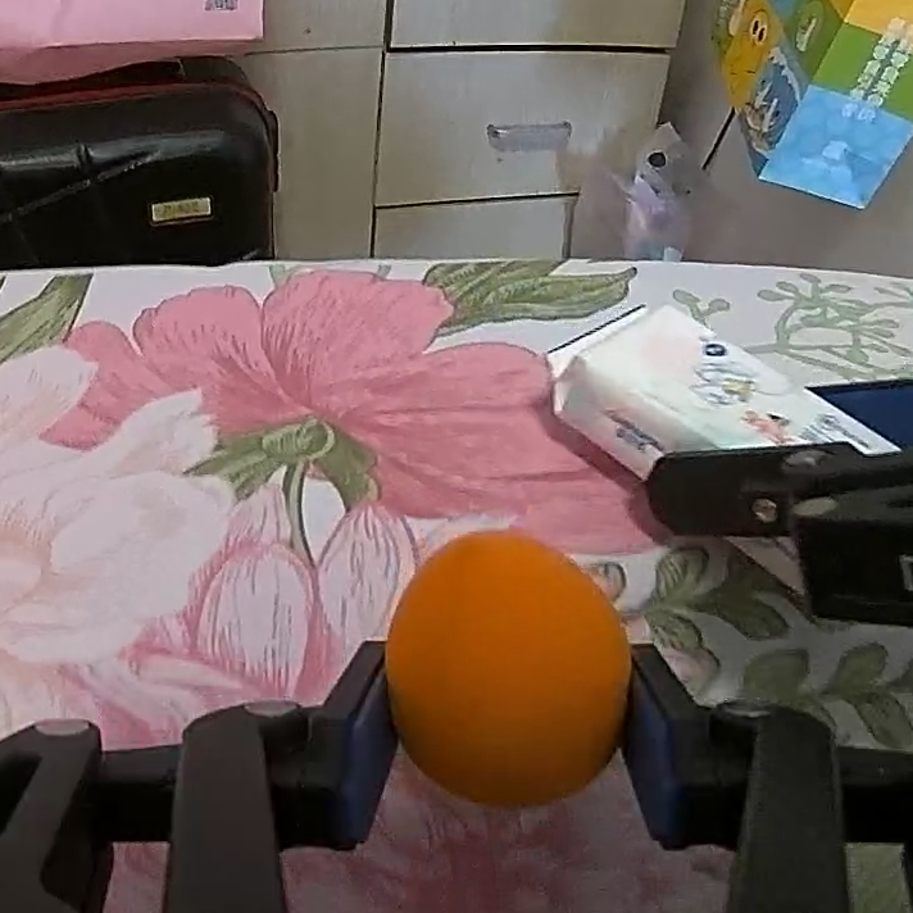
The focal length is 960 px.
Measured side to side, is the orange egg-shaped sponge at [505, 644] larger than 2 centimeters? Yes.
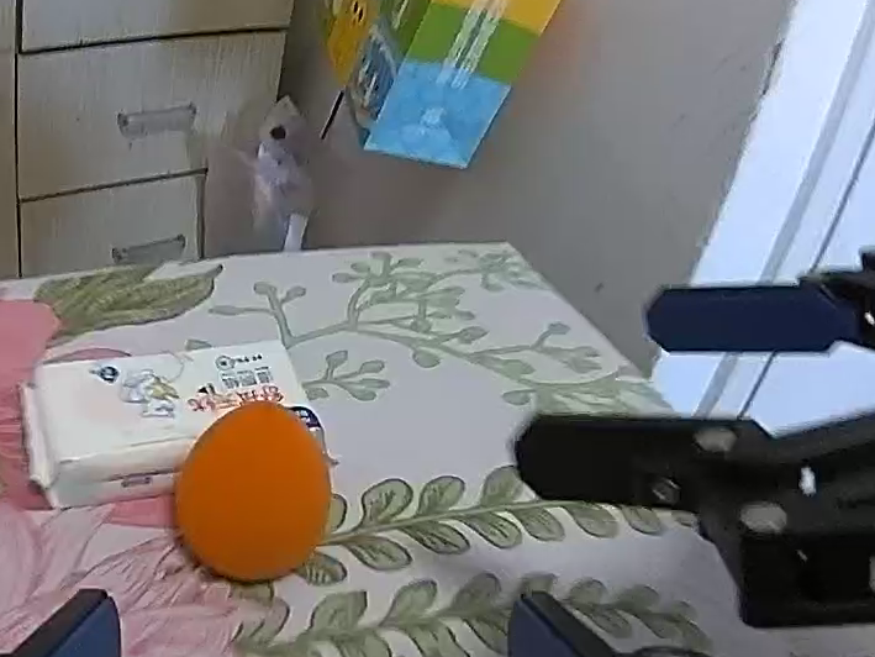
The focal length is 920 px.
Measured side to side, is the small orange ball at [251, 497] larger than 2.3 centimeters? Yes.
